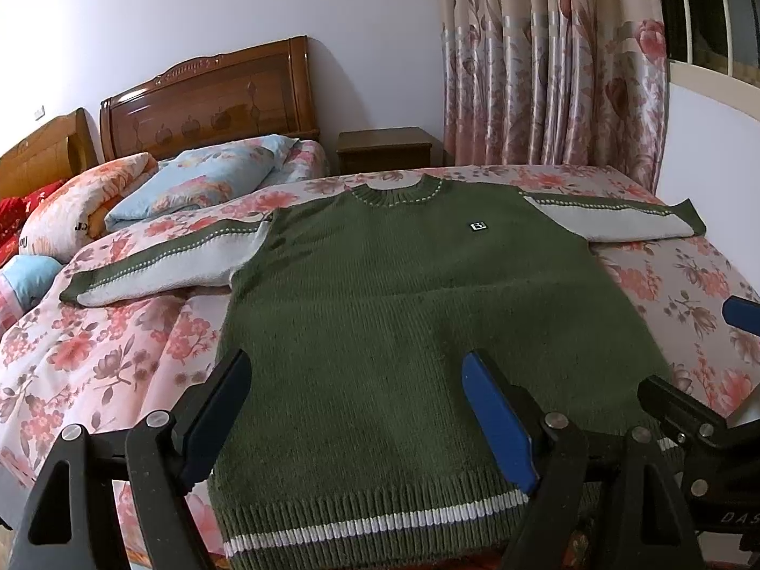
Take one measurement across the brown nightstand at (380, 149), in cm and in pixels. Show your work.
True size ≈ 47.0 cm
Edge pixels: (337, 153), (431, 146)
Size in pixels = √((431 - 337)² + (153 - 146)²) = 94 px
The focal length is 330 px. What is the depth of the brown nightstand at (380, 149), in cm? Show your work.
Depth = focal length × true size / size in pixels = 330 × 47.0 / 94 = 165.0 cm
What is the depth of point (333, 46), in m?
1.560
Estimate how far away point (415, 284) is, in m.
0.331
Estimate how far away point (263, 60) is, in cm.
154.8
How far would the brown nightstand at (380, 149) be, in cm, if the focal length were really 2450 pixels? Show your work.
Depth = focal length × true size / size in pixels = 2450 × 47.0 / 94 = 1225.0 cm
